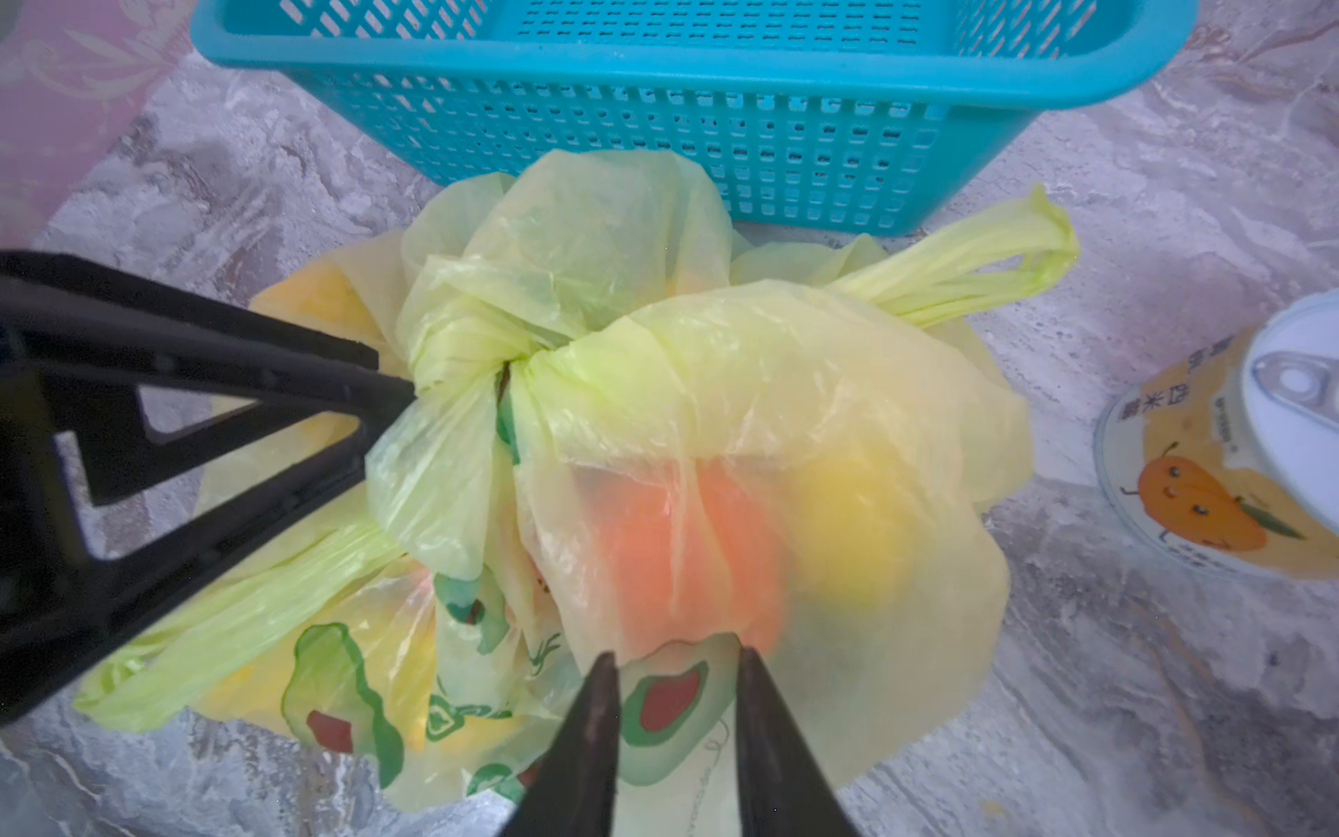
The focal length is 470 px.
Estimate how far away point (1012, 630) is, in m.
0.174
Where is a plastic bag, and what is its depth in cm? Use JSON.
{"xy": [708, 440], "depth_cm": 10.6}
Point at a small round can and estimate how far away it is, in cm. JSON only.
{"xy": [1220, 440], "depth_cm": 13.7}
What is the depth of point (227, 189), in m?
0.323
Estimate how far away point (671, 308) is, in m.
0.124
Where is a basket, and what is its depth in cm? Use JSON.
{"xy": [579, 65], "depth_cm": 14.7}
